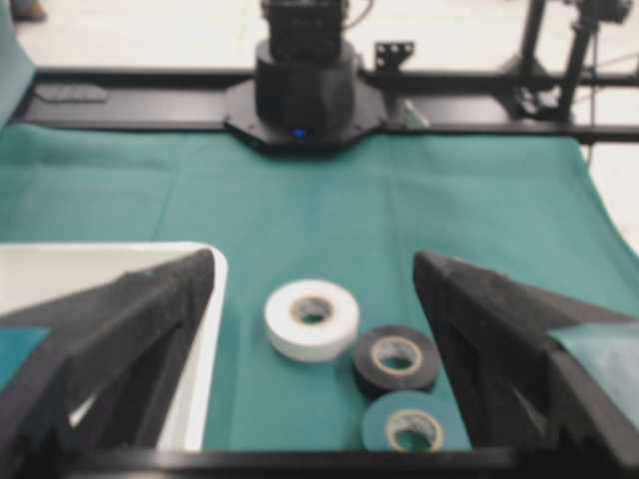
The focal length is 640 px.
What's the camera depth reading for pixel [622, 270]?
Options: 604 mm | 1189 mm | 2340 mm | 307 mm
Answer:
604 mm
What distance separates pixel [206, 270] from the camera?
Options: 34 mm | 74 mm | 159 mm
Answer:
159 mm
Please tell me whether pixel [51, 42] or pixel [530, 318] is farther from the camera.
Options: pixel [530, 318] | pixel [51, 42]
Answer:
pixel [51, 42]
the depth at pixel [317, 248]?
Options: 624 mm | 192 mm | 346 mm
Answer:
624 mm
Pixel [497, 18] — depth?
Options: 2971 mm | 6230 mm
Answer:
2971 mm
What is the true 3D distance from pixel [530, 318] to pixel [497, 18]?
Options: 1465 mm | 6792 mm | 3155 mm | 681 mm
Answer:
3155 mm
Determine whether pixel [376, 145] is positioned at a distance of less than 500 mm from the camera.
Options: No | Yes
Answer:
No
